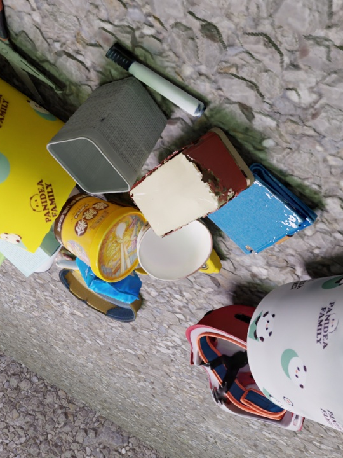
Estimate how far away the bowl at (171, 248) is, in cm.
88.4
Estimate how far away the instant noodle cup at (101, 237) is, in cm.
91.3
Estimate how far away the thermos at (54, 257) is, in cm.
103.9
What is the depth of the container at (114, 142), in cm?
70.9
